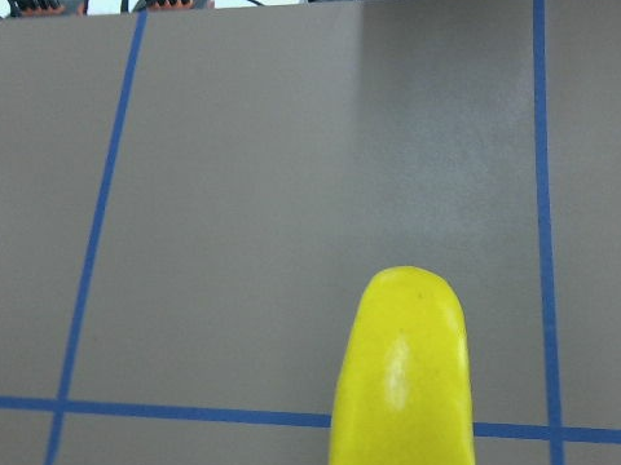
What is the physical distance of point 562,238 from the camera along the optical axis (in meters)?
0.47

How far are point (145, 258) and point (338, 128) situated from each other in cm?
21.1

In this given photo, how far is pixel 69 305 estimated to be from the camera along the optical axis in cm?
54.5

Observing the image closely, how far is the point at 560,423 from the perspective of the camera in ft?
1.40

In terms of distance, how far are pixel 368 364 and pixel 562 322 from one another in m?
0.35

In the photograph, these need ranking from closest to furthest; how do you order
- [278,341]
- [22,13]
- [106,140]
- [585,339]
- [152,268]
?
[585,339]
[278,341]
[152,268]
[106,140]
[22,13]

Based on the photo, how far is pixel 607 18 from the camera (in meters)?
0.54

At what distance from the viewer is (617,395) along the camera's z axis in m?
0.42

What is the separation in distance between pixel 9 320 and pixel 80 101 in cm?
22.9

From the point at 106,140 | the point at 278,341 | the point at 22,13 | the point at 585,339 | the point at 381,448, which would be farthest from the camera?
the point at 22,13

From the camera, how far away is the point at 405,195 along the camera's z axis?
0.52 meters

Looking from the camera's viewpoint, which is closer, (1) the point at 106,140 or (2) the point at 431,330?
(2) the point at 431,330

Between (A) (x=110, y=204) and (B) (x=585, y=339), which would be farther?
(A) (x=110, y=204)

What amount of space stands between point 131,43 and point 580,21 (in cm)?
44.4

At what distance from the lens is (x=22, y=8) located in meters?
0.77

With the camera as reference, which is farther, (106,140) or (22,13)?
(22,13)

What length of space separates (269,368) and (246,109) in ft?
0.82

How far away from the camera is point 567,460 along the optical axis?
418 mm

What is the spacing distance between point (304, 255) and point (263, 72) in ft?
0.64

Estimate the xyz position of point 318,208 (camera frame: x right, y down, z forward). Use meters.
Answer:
(0.008, -0.021, 0.529)

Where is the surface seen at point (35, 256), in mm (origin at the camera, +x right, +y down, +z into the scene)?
(-256, 23, 571)

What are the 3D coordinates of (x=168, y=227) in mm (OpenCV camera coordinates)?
(-129, -4, 553)

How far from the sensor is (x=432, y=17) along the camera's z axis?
575 millimetres
